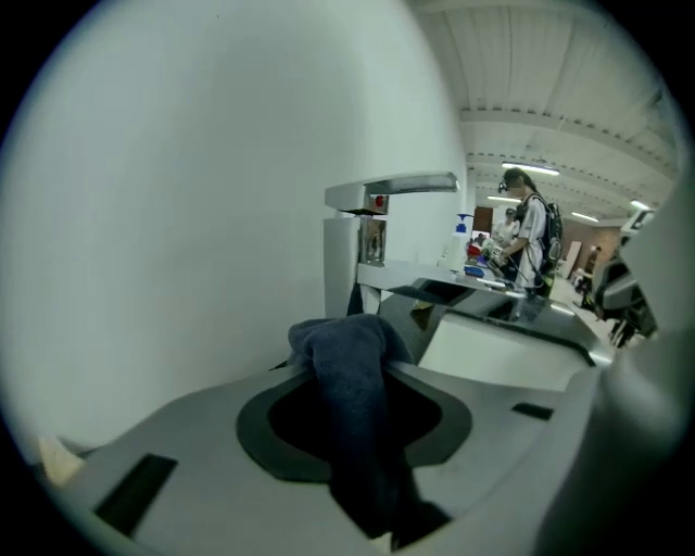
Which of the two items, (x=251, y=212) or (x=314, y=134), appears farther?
(x=314, y=134)

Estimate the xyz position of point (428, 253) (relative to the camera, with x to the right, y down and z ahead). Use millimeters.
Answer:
(376, -120, 727)

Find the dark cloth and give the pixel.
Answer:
(355, 381)

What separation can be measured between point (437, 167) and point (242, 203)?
865mm

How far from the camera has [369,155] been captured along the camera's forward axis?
0.238 m

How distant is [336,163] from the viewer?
18.7cm

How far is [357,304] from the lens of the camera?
135 millimetres

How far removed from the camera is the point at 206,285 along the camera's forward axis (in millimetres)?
108

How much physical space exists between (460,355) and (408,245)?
0.348 metres

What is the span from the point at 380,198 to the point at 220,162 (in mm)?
130

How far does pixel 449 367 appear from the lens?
0.181m

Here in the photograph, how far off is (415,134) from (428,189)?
1.601 feet

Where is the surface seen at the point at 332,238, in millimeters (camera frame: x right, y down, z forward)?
(-13, -32, 128)

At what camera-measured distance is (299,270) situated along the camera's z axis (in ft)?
0.598

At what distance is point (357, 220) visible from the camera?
4.48 inches

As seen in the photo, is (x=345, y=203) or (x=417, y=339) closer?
(x=345, y=203)

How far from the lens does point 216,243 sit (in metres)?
0.108
